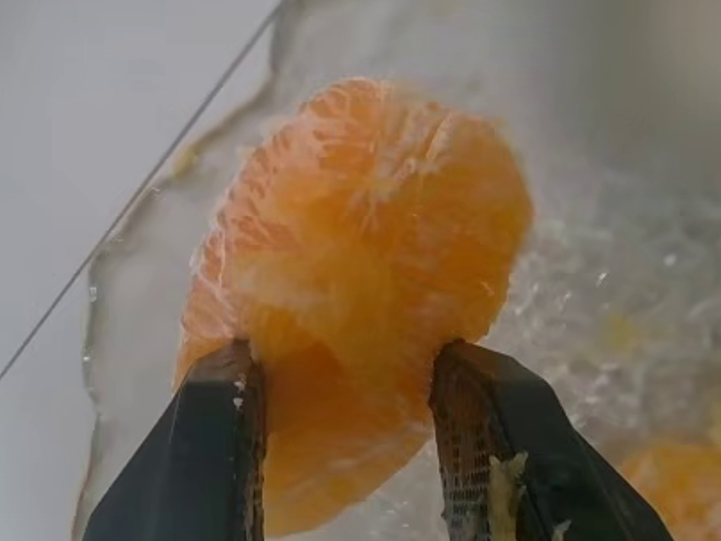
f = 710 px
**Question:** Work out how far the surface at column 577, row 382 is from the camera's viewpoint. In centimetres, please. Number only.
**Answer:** 13.2

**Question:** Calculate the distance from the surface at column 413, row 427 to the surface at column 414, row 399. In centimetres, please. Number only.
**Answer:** 0.6

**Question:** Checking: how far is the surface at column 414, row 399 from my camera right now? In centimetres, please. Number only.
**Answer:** 10.2

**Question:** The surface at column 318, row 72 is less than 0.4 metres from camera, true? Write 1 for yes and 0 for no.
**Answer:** 1

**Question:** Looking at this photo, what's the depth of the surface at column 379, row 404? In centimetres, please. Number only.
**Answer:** 10.0

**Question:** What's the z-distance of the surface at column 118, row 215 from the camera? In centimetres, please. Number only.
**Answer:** 18.8

